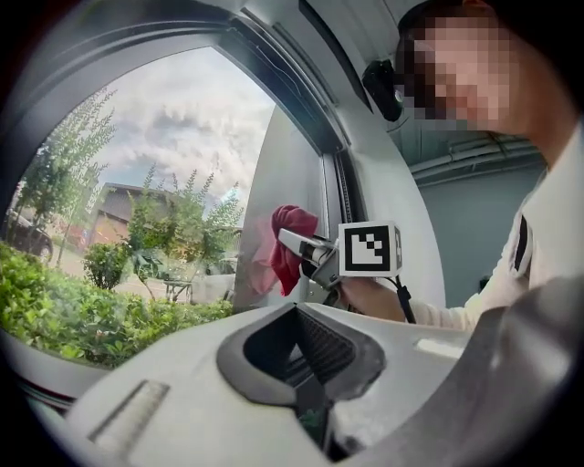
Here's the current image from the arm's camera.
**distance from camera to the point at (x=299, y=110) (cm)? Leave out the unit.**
43.9

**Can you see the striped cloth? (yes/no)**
No

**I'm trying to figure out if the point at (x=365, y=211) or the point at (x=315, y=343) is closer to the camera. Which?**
point at (x=315, y=343)

